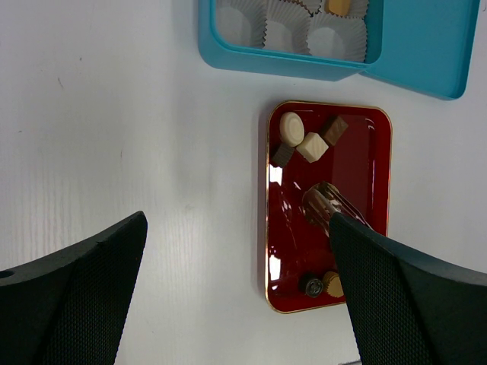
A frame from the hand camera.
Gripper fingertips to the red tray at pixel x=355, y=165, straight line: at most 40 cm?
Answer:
Yep
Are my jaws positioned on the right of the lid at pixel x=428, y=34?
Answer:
Nope
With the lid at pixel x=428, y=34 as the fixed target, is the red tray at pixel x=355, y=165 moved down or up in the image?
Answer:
Up
